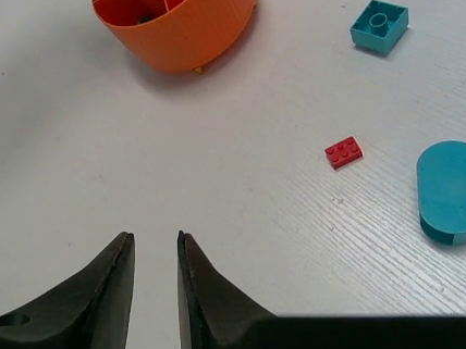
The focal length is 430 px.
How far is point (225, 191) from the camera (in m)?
0.38
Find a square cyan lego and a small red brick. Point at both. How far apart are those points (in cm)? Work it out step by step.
Square cyan lego: at (380, 26), depth ~ 34.1 cm
Small red brick: at (345, 151), depth ~ 33.4 cm
Difference in the image plane ~ 10.7 cm
Depth difference = 34.1 - 33.4 = 0.7 cm
Distance = sqrt(difference in the image plane**2 + depth difference**2) = sqrt(10.7**2 + 0.7**2) = 10.7 cm
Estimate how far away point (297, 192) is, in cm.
35.1
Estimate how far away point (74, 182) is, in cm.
48.5
